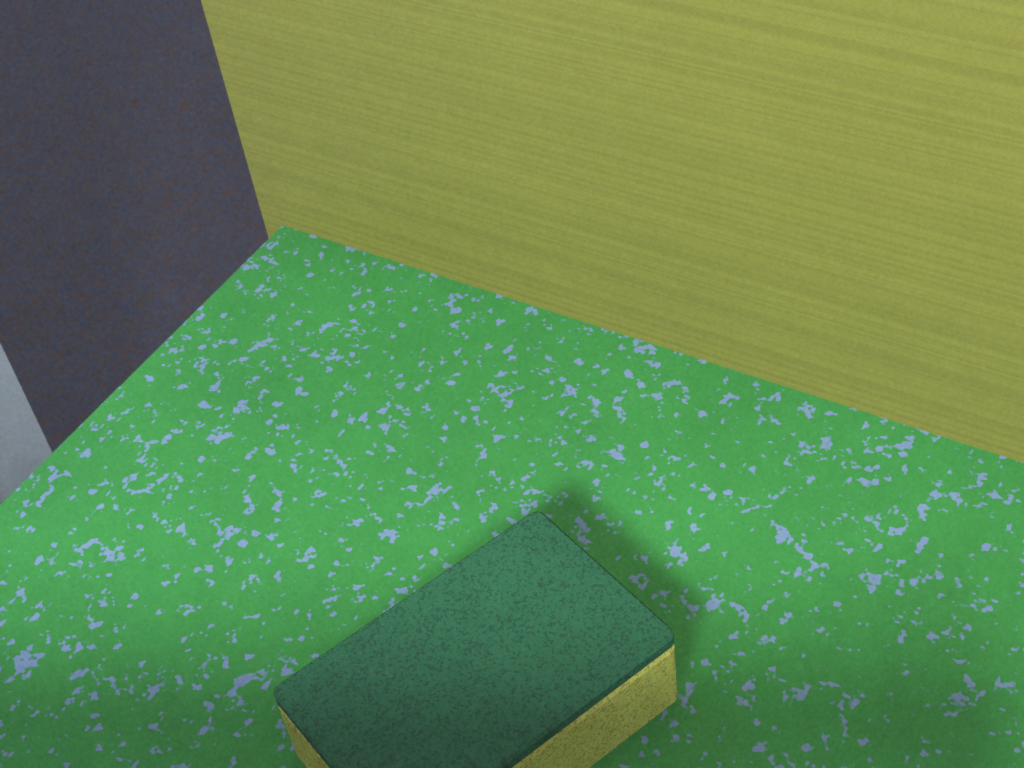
Question: Depth of the spot at (563, 548) from the viewer? Tell me briefly.
Answer: 53.2cm from the camera.

Question: Depth of the sponge at pixel (490, 667) from the viewer? Tell me briefly.
Answer: 50.0cm from the camera.

Question: Depth of the spot at (518, 471) from the viewer? Tell me briefly.
Answer: 61.2cm from the camera.

Question: Depth of the spot at (206, 267) from the viewer? Tell me briefly.
Answer: 182.1cm from the camera.

Question: Depth of the spot at (447, 647) from the viewer? Tell me briefly.
Answer: 50.8cm from the camera.

Question: Depth of the spot at (614, 713) from the viewer? Tell me briefly.
Answer: 50.3cm from the camera.

